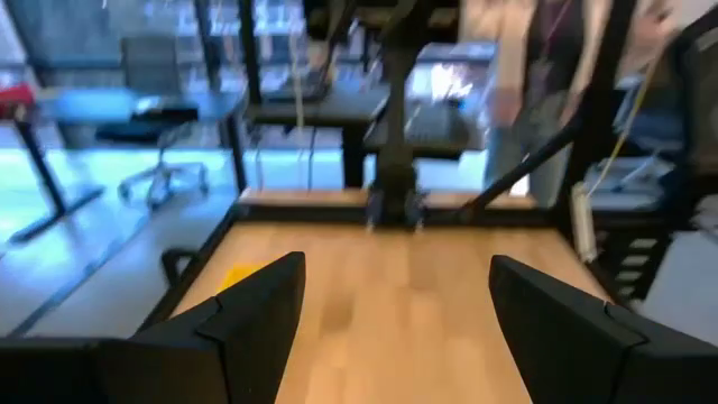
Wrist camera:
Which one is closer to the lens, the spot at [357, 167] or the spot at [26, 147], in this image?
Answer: spot at [357, 167]
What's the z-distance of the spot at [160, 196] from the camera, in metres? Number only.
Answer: 2.86
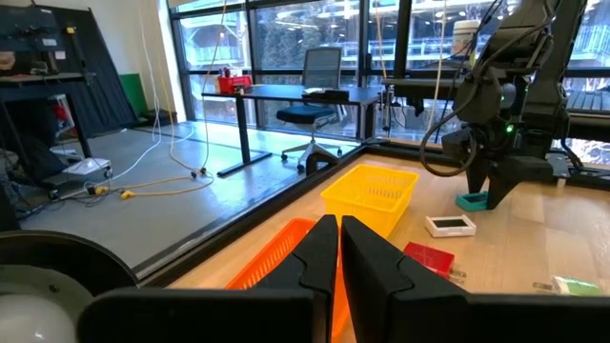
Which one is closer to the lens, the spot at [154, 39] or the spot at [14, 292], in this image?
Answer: spot at [14, 292]
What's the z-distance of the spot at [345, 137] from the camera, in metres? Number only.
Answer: 3.70
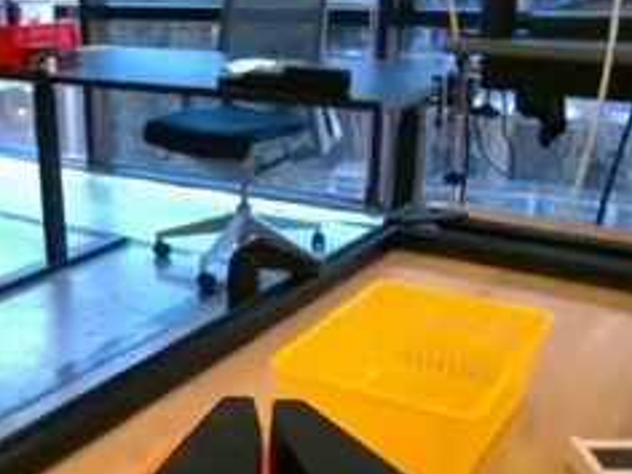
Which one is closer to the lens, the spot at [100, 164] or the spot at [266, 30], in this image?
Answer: spot at [266, 30]
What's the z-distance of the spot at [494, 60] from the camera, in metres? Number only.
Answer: 1.23
